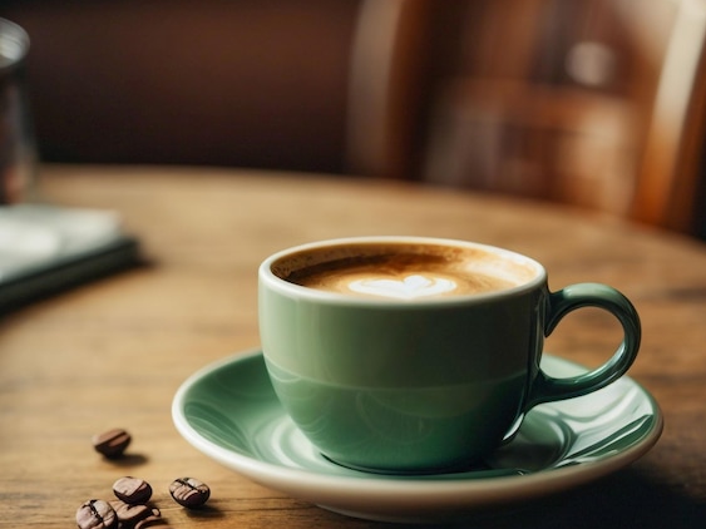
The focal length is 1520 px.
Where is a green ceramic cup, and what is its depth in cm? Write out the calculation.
Pixel: (418, 346)
Endpoints: (263, 346), (636, 346)
Size in pixels = 636 − 263 = 373 px
True size ≈ 10.9 cm
Distance = focal length × true size / size in pixels = 1520 × 10.9 / 373 = 44.4 cm
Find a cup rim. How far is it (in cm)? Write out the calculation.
Pixel: (396, 305)
Endpoints: (258, 272), (547, 275)
Size in pixels = √((547 − 258)² + (275 − 272)²) = 289 px
True size ≈ 8.5 cm
Distance = focal length × true size / size in pixels = 1520 × 8.5 / 289 = 44.7 cm
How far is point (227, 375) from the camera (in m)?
0.509
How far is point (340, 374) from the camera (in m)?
0.440
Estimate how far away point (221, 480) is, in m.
0.463
